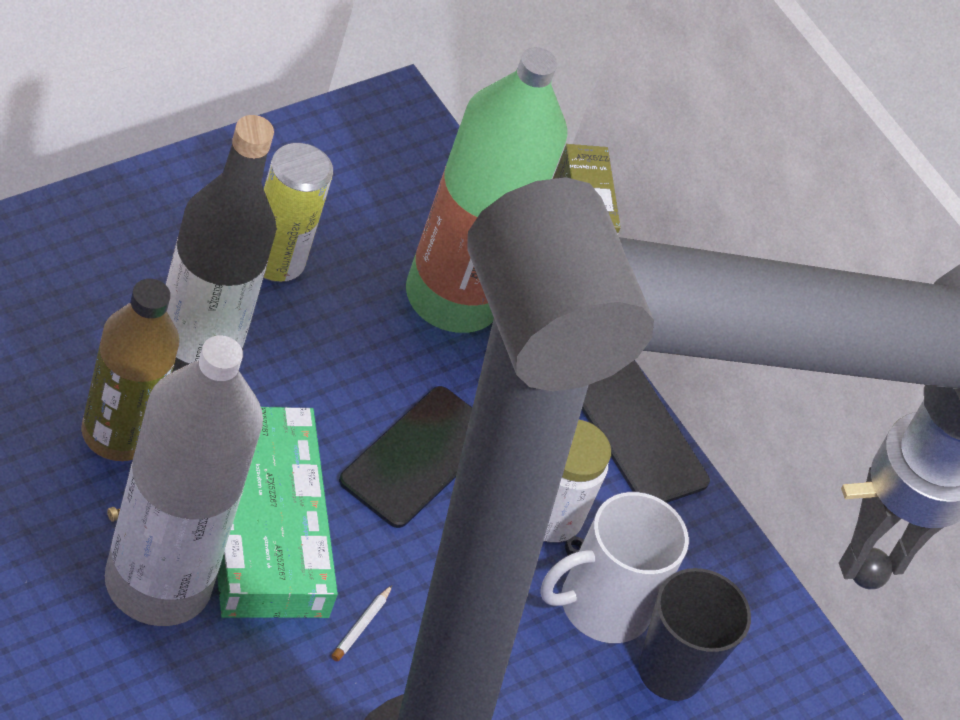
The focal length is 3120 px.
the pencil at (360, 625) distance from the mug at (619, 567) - 0.22m
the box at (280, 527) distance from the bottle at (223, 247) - 0.23m
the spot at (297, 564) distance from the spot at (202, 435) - 0.24m
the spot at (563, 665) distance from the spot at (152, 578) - 0.36m
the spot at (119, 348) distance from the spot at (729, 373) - 0.87m
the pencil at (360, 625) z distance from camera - 2.54m
